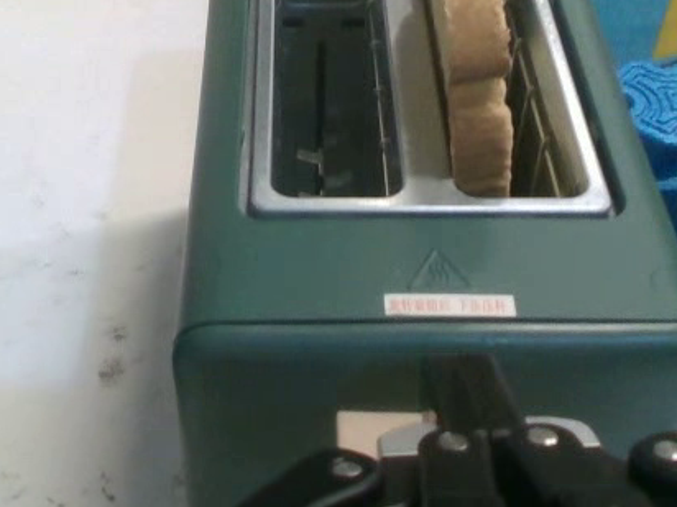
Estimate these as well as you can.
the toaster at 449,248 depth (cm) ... 24.1
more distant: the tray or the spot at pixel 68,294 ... not found
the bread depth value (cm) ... 23.8
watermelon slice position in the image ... not in view
